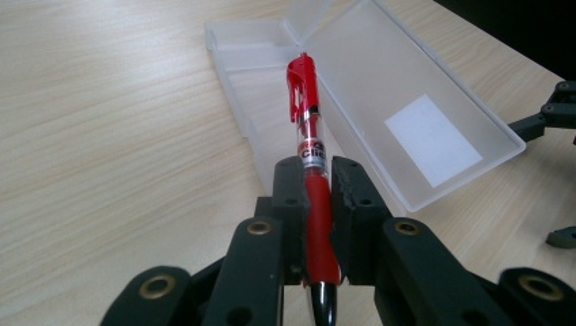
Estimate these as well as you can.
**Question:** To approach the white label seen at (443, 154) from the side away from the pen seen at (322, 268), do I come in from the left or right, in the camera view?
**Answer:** right

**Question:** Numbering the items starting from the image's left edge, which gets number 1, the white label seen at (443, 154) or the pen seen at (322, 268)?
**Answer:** the pen

